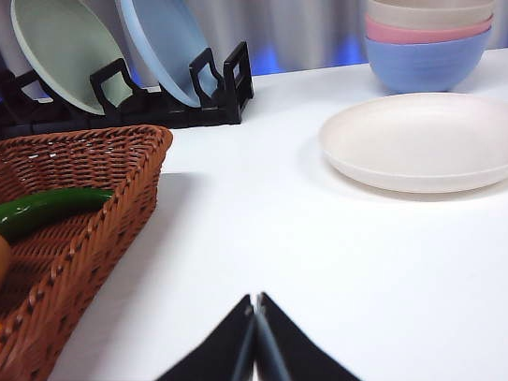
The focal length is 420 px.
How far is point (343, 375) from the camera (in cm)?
8.4
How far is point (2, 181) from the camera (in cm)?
42.4
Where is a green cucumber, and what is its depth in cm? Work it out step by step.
Location: (38, 209)
Endpoints: (35, 193), (46, 226)
Apparent span = √((46 - 35)² + (226 - 193)²) = 35 px
True span ≈ 3.0 cm
Distance = focal length · true span / apparent span = 420 · 3.0 / 35 = 36.0 cm
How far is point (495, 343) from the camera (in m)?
0.232
